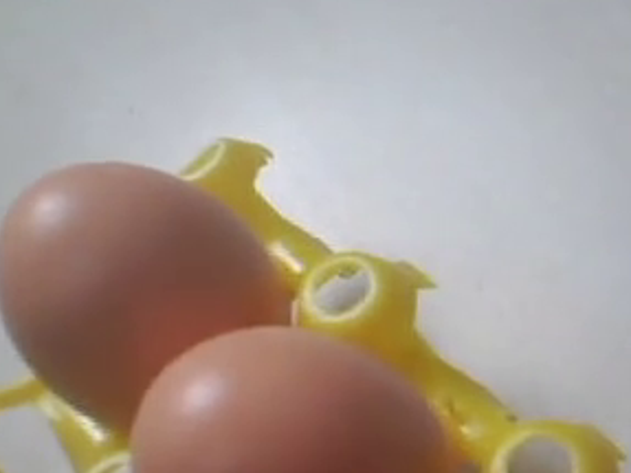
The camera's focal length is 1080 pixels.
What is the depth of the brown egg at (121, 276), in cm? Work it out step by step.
Real size ~ 3.9 cm
Opposite edges: (16, 346), (227, 207)
Size in the image = sqrt((227 - 16)**2 + (346 - 207)**2) = 253 px
Distance = focal length * real size / size in the image = 1080 * 3.9 / 253 = 16.6 cm
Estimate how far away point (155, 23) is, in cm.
27.8
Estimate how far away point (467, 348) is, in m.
0.213
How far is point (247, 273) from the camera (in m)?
0.177
